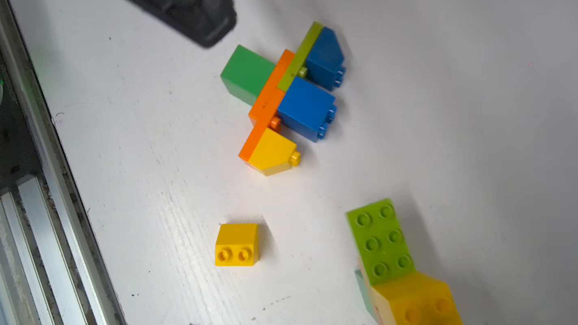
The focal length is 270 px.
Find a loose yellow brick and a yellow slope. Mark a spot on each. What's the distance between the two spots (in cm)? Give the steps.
Loose yellow brick: at (236, 245), depth ≈ 22.0 cm
Yellow slope: at (271, 152), depth ≈ 22.5 cm
Offset in the image plane ≈ 7.5 cm
Depth offset = 22.5 − 22.0 = 0.5 cm
Total distance = √(offset in the image plane² + depth offset²) = √(7.5² + 0.5²) = 7.5 cm
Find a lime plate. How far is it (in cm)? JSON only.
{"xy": [380, 241], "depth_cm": 18.5}
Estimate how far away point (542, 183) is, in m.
0.23
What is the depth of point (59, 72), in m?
0.29
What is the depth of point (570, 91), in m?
0.24
